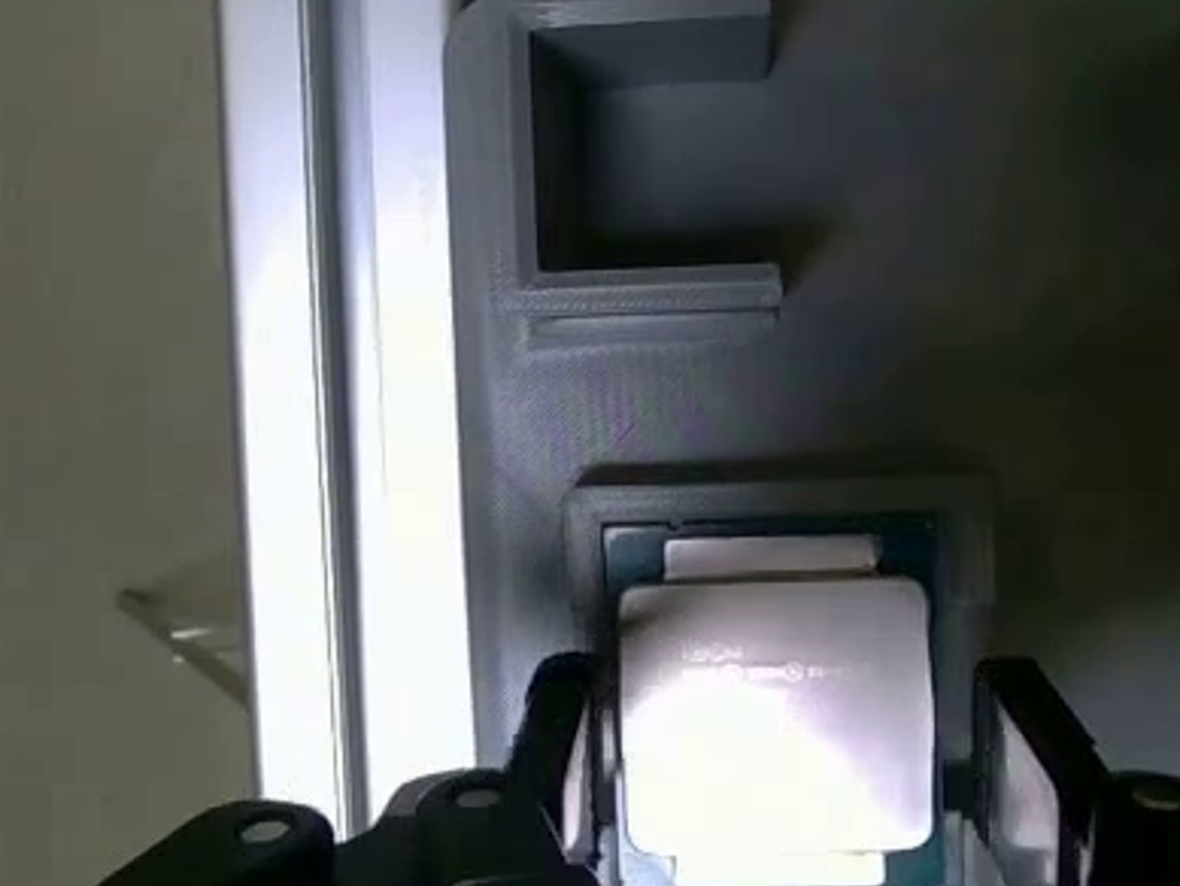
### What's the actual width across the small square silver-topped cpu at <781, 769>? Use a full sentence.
From the image, the width of the small square silver-topped cpu at <781, 769> is estimated at 1.6 in.

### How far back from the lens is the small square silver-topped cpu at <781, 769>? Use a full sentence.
The distance from the camera to the small square silver-topped cpu at <781, 769> comes out to 6.2 in.

